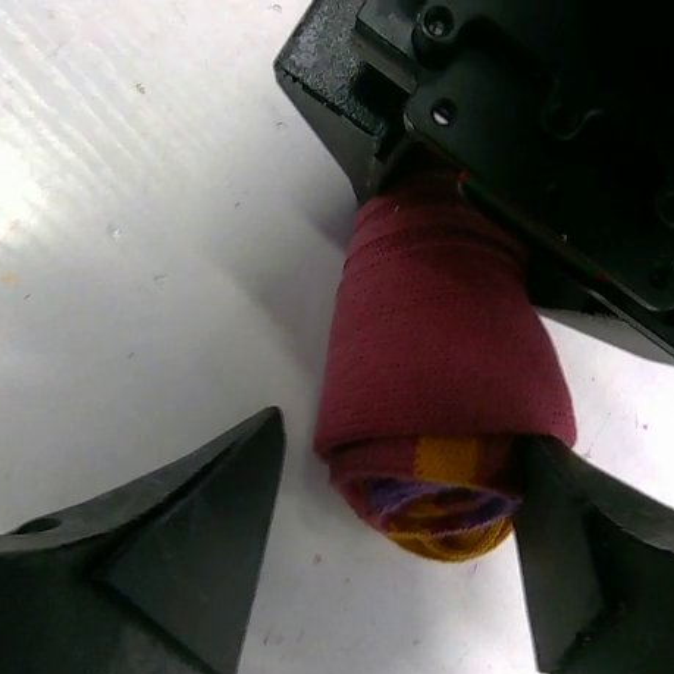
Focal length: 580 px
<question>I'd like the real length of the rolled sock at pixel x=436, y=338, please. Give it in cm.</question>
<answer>9.4 centimeters</answer>
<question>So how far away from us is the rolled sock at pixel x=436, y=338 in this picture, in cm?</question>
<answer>12.7 centimeters</answer>
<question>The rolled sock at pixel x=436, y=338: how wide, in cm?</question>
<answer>5.7 centimeters</answer>
